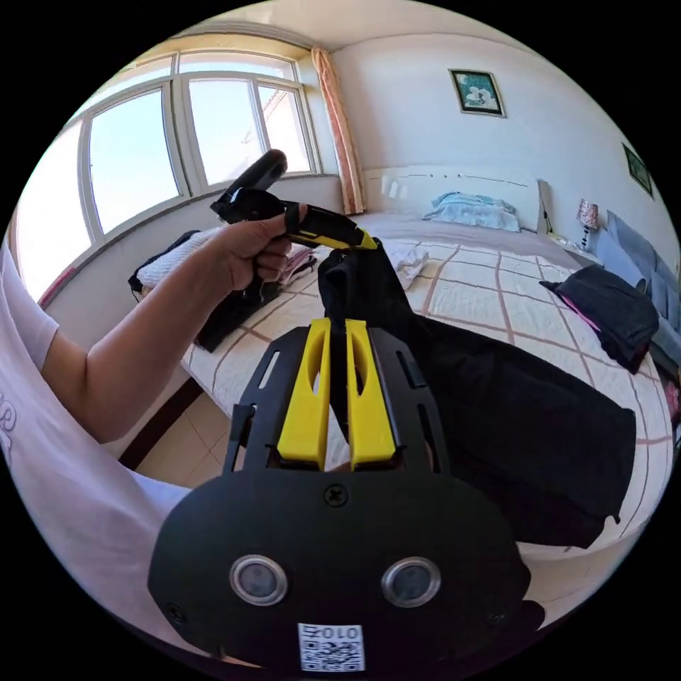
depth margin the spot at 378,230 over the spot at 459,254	496mm.
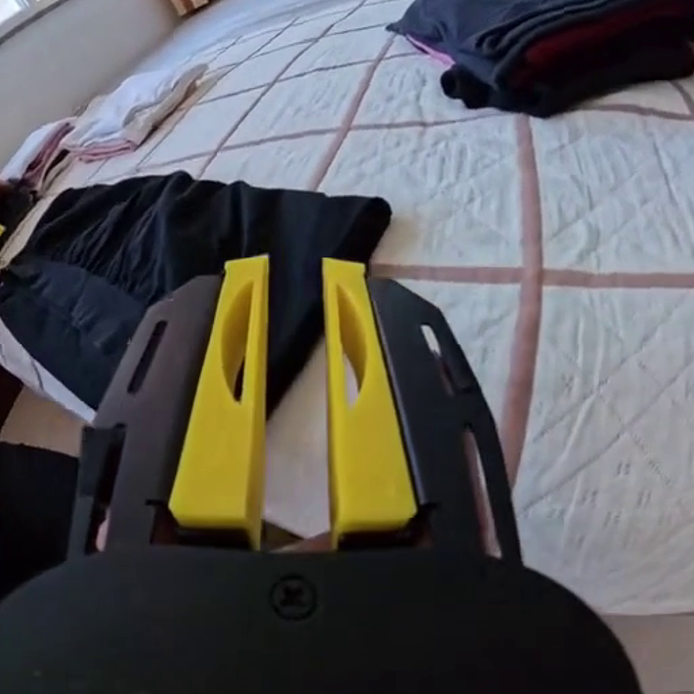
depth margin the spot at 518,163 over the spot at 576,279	63mm.
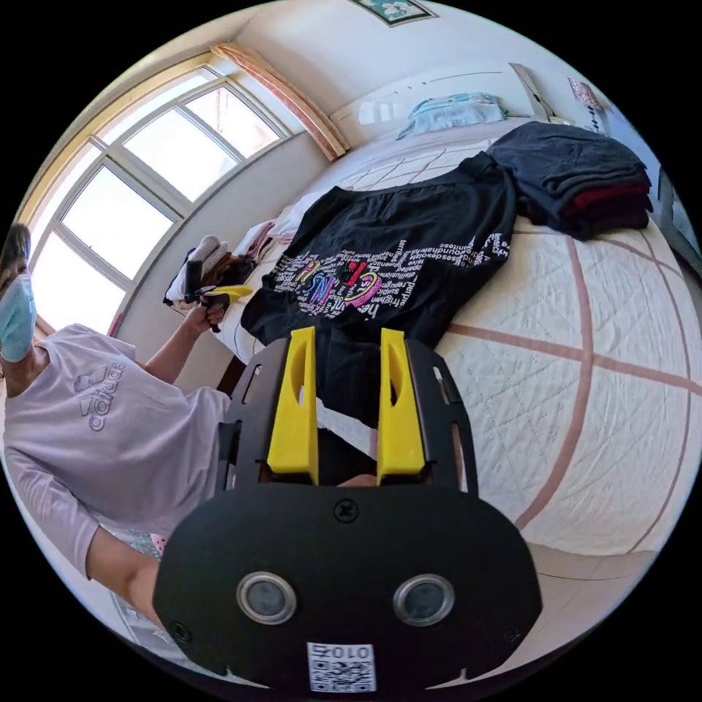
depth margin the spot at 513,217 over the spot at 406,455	134mm.
